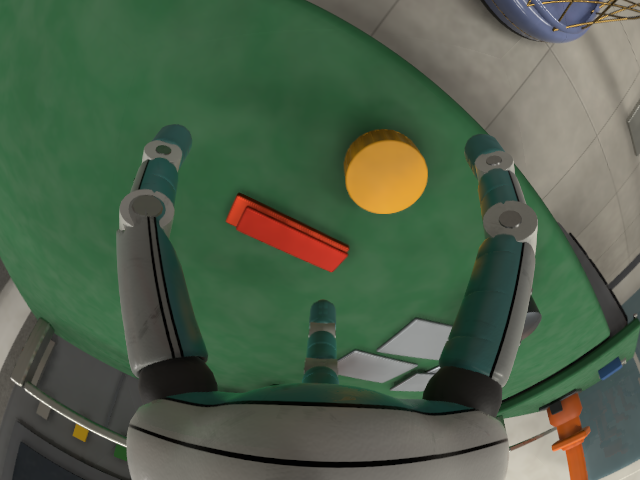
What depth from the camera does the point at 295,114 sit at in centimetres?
15.4

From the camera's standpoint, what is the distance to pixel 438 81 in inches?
32.00

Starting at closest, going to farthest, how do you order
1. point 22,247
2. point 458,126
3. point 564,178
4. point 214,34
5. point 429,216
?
point 214,34 → point 458,126 → point 429,216 → point 22,247 → point 564,178

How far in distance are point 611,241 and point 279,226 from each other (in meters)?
2.609

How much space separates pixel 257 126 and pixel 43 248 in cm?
39.9

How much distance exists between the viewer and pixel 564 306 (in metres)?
0.294

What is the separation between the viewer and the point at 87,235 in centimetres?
22.9

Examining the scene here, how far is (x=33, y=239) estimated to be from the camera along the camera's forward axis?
0.788ft

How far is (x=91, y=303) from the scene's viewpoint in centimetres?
33.2

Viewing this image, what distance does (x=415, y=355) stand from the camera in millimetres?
351

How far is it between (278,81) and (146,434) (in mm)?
169

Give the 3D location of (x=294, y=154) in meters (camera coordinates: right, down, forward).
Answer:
(-0.017, -0.057, 0.172)

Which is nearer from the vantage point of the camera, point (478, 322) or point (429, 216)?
point (478, 322)

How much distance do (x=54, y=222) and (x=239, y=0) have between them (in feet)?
1.075

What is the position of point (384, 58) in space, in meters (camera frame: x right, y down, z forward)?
(0.038, -0.107, 0.129)

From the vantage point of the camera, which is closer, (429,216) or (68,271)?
(429,216)

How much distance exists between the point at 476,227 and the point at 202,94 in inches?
9.24

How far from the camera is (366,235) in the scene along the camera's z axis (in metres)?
0.216

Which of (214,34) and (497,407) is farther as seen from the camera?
(214,34)

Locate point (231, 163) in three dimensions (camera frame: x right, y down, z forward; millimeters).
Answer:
(-62, -54, 177)

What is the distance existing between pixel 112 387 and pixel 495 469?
1.146m

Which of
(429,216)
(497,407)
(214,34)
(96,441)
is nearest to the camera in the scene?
(497,407)

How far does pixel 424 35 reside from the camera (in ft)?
2.309
